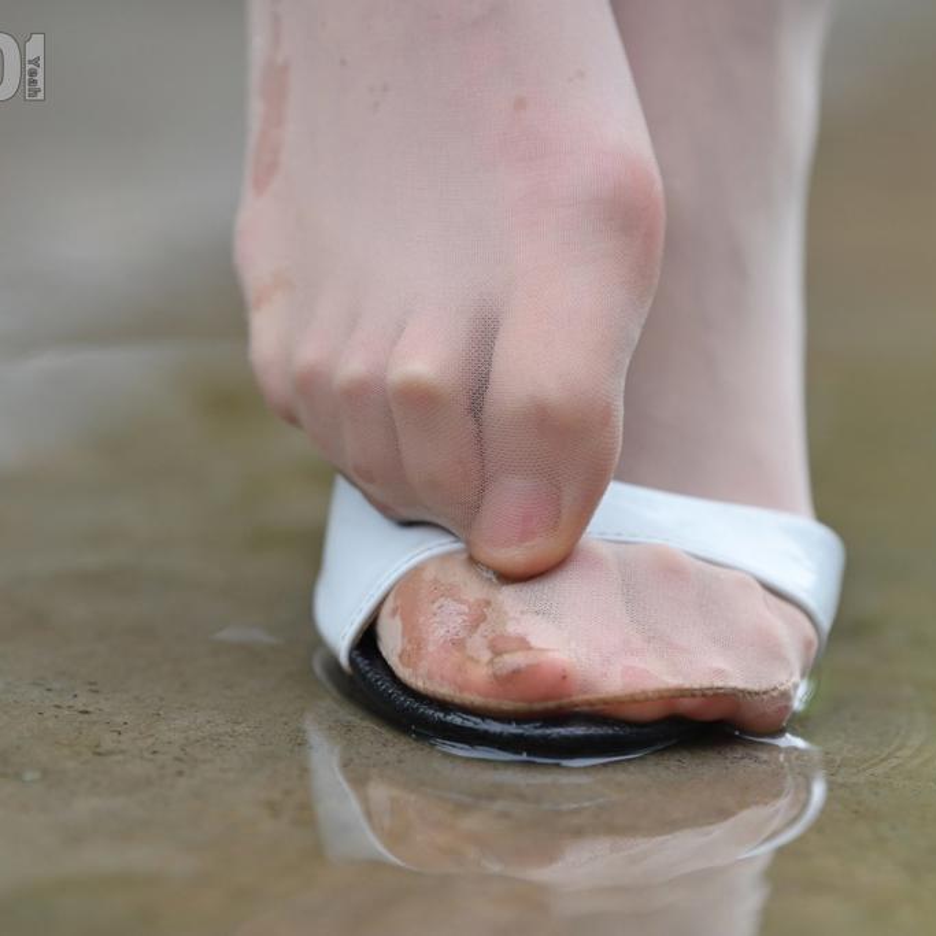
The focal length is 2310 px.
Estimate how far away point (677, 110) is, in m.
0.46
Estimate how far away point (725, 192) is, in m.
0.47
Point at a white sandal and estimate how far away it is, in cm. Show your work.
Location: (616, 518)
Opposite edges: (321, 632), (843, 565)
Apparent size = √((843 - 321)² + (632 - 565)²) = 526 px
Actual size ≈ 9.8 cm
Distance = focal length · actual size / apparent size = 2310 · 9.8 / 526 = 43.0 cm
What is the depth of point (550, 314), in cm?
39.7
